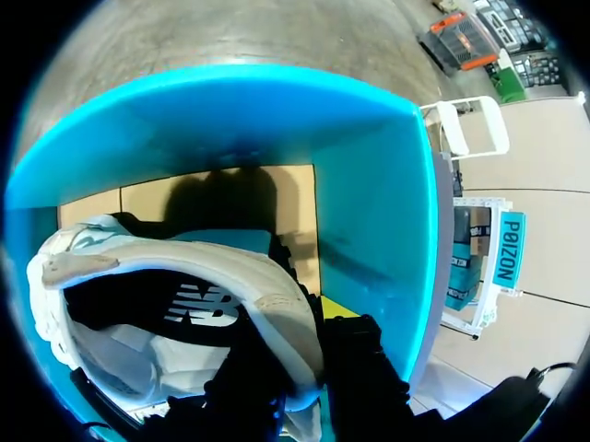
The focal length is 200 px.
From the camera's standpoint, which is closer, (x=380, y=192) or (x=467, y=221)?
(x=380, y=192)

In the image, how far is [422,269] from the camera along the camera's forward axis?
0.09 meters

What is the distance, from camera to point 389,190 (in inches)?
4.01

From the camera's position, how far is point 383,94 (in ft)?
0.21

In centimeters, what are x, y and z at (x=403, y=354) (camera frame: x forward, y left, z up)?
(9.5, -6.2, -8.4)

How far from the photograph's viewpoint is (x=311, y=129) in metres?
0.10

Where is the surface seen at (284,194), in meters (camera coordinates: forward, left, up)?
(0.189, 0.023, 0.031)

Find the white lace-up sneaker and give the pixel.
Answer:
(212, 267)

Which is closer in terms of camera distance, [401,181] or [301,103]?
[301,103]

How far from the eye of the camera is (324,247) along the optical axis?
0.19 m

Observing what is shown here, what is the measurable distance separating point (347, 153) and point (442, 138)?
2148mm

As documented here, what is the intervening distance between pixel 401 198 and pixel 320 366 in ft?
0.30

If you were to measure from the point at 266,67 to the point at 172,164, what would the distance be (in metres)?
0.11

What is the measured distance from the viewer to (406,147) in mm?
84

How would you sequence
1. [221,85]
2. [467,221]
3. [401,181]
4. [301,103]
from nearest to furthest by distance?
[221,85]
[301,103]
[401,181]
[467,221]

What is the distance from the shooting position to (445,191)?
30.2 cm

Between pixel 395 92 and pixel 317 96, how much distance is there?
69.94 inches

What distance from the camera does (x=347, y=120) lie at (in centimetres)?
8.8
